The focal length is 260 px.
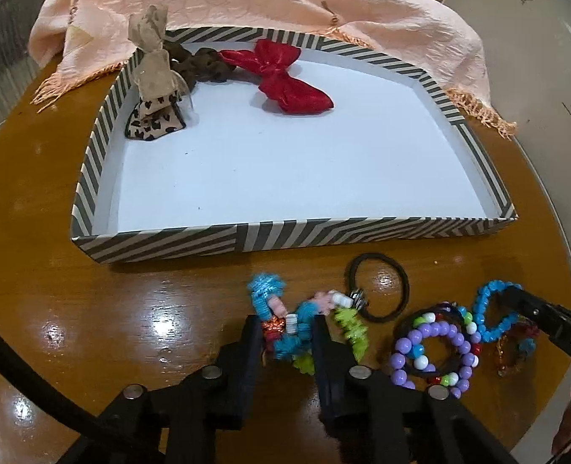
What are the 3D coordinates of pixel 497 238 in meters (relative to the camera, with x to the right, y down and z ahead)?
(0.221, 0.000, 0.205)

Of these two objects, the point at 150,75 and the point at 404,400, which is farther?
the point at 150,75

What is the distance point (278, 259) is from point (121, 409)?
10.9 centimetres

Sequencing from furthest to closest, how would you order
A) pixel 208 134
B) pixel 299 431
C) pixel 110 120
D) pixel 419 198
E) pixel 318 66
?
1. pixel 318 66
2. pixel 419 198
3. pixel 208 134
4. pixel 110 120
5. pixel 299 431

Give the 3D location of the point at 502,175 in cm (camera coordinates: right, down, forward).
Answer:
(30.8, -9.0, 26.9)

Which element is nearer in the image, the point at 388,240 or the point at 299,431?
the point at 299,431

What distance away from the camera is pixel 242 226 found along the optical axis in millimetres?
105

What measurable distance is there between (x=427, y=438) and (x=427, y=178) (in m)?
0.21

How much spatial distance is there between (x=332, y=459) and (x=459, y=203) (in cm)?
23.0

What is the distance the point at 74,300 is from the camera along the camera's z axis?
107 millimetres

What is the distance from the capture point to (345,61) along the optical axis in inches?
9.90

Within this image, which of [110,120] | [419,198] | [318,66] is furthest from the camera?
[318,66]

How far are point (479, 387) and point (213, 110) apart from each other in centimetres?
30.1

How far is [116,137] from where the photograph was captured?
0.14 m

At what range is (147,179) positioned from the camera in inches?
5.71

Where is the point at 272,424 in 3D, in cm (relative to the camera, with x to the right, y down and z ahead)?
(-0.7, 9.7, 10.5)

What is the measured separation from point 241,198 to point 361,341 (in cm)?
10.7

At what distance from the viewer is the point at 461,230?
0.16 m

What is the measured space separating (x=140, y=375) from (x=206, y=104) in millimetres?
193

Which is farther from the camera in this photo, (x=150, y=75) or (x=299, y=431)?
(x=150, y=75)

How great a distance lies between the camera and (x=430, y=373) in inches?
4.88

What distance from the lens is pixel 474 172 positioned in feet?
0.72

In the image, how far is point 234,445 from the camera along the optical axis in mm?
95
